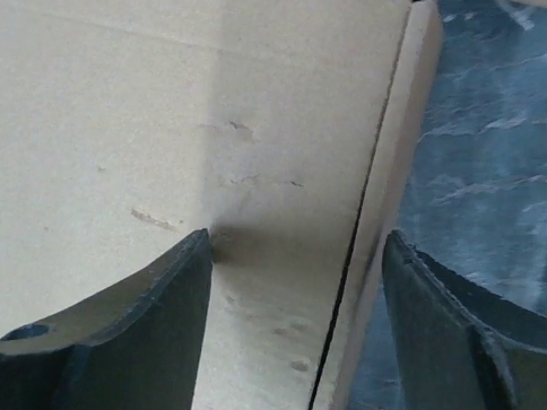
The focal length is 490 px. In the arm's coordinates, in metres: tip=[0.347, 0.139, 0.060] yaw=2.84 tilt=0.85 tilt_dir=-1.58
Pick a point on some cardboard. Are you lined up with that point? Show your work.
Cardboard: pixel (109, 89)
Spot straight below the gripper: (296, 239)
Error right in the image ≈ -0.061 m
Error up in the image ≈ 0.046 m
Image right, in the arm's axes = (cos(yaw), sin(yaw)) = (cos(2.84), sin(2.84)) = (-0.955, 0.297)
Image up, in the arm's axes = (-sin(yaw), cos(yaw)) = (-0.297, -0.955)
Move = error right · image right + error up · image up = -0.061 · (-0.955, 0.297) + 0.046 · (-0.297, -0.955) = (0.045, -0.062) m
Goal = tip + move = (0.347, 0.139) + (0.045, -0.062) = (0.392, 0.077) m
Length of the move = √(0.045² + (-0.062)²) = 0.077 m
Lined up (within 0.02 m)? 0.077 ≥ 0.02, so no
